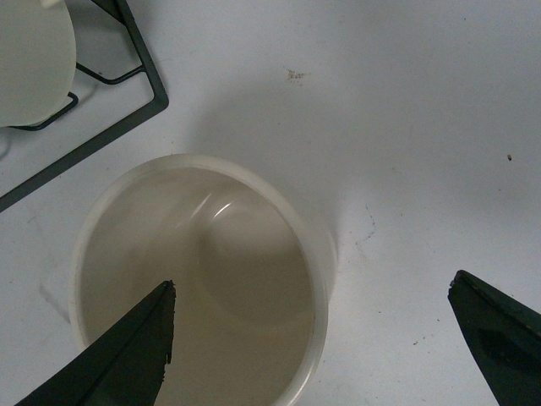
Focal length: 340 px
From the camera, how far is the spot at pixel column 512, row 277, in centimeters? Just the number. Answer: 15.9
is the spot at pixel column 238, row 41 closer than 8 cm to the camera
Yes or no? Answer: No.
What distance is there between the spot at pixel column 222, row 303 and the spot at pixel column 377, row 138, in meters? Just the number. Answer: 0.125
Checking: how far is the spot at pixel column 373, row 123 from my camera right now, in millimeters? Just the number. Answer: 174
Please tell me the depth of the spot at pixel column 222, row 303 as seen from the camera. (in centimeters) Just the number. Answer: 19.5
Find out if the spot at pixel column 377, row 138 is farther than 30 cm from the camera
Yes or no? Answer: No.
